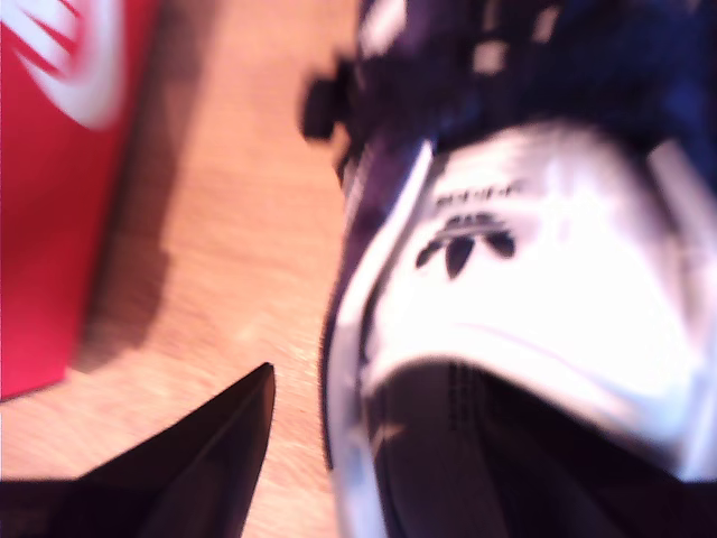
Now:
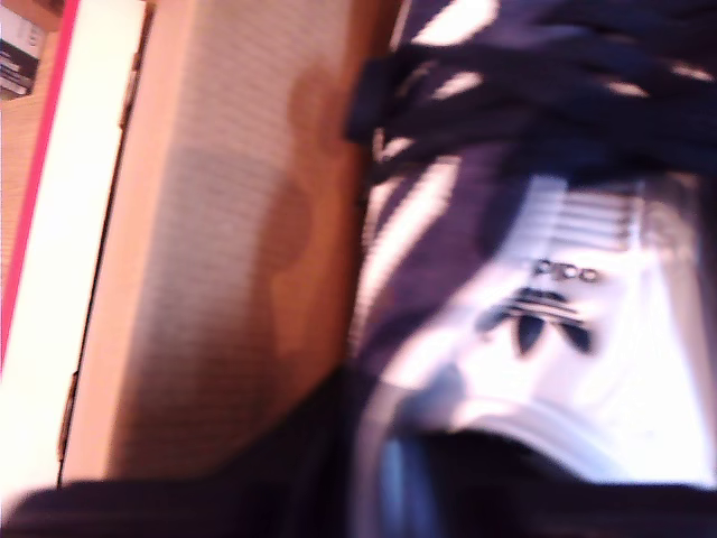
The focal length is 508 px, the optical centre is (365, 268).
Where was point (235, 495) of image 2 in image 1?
on the gripper
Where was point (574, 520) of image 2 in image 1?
on the gripper
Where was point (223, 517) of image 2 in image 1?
on the gripper
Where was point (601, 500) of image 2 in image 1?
on the gripper
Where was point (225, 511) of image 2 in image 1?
on the gripper
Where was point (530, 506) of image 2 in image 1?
on the gripper
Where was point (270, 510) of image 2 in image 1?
on the gripper
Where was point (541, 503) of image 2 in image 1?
on the gripper
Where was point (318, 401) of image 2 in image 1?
on the gripper
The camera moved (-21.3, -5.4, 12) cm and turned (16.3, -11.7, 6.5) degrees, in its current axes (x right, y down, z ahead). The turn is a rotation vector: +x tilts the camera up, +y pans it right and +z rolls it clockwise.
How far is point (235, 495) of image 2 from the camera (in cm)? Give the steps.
Match in image 1: it moves with the camera, so can't triangulate
Depth: about 5.6 cm
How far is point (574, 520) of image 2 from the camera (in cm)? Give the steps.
Match in image 1: it moves with the camera, so can't triangulate
Depth: about 5.3 cm
